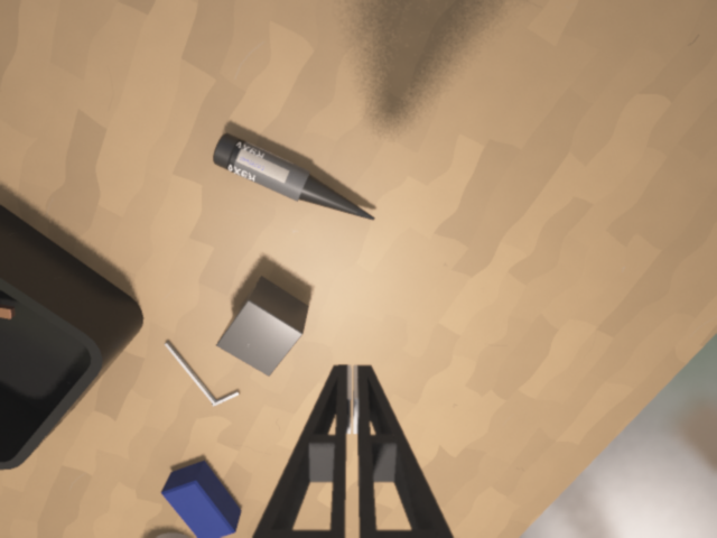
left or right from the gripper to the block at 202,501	left
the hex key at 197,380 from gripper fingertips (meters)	0.199
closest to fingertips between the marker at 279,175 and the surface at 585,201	marker at 279,175
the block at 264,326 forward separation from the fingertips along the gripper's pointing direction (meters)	0.104
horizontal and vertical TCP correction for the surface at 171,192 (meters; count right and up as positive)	(-0.103, 0.031)
